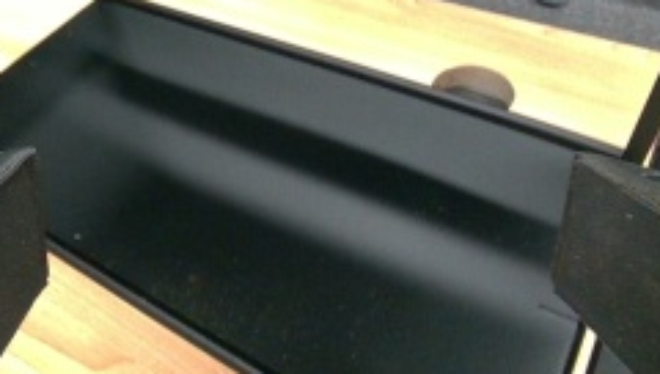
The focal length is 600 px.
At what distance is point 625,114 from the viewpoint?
34.9cm

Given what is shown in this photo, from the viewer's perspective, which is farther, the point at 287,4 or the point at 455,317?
the point at 287,4

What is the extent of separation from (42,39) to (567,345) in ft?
1.213

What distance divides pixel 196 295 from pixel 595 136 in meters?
0.226

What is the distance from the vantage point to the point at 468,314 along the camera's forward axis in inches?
10.37

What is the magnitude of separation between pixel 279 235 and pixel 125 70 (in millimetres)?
167

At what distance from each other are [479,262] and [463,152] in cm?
6.5

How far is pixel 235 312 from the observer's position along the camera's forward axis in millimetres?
264

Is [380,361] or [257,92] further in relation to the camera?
[257,92]

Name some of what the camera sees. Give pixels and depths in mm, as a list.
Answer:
- tray (284, 204): 301 mm

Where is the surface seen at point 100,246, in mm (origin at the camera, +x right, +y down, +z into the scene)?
(-114, 30, 287)

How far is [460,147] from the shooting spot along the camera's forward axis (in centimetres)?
32.0

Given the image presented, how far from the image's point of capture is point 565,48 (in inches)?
15.25

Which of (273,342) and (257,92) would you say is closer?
(273,342)

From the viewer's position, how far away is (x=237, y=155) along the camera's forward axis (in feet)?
1.055

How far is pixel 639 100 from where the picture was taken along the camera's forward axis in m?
0.356

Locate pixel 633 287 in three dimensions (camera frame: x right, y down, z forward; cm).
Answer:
(4.0, 1.3, 8.7)

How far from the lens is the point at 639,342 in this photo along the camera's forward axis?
0.284 ft
